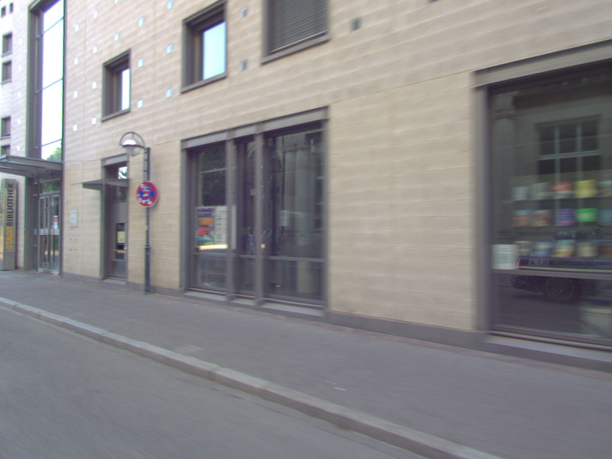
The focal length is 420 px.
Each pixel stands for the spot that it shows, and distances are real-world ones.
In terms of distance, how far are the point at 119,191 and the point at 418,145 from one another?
876 cm

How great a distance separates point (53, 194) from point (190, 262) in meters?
7.77

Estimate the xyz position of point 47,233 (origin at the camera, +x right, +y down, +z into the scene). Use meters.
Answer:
(-8.76, 0.13, 13.54)

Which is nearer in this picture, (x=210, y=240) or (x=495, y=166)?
(x=495, y=166)

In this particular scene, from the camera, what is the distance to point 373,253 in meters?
6.31

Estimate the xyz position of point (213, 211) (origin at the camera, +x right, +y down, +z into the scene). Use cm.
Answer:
(-197, -37, 879)

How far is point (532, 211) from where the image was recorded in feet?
18.2

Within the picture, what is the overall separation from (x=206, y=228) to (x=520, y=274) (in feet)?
19.3

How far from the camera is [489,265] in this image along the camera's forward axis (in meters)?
5.47

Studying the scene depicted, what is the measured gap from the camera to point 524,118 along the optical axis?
6.84m

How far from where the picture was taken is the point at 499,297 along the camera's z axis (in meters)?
5.57

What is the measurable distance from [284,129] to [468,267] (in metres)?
3.77

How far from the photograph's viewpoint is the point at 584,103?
643 cm

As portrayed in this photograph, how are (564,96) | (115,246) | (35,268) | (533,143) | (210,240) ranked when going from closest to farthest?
(564,96) → (533,143) → (210,240) → (115,246) → (35,268)

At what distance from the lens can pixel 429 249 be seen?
19.1 ft

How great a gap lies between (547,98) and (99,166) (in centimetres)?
1026

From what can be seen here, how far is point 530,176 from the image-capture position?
5.65 m

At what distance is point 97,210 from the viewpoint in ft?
36.8

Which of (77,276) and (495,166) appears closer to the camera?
(495,166)

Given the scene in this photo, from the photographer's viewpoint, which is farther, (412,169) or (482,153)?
(412,169)

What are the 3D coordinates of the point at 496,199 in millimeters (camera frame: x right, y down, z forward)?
(2338, -371, 5567)

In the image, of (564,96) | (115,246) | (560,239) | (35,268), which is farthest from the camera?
(35,268)

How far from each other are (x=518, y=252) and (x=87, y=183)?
1085 centimetres
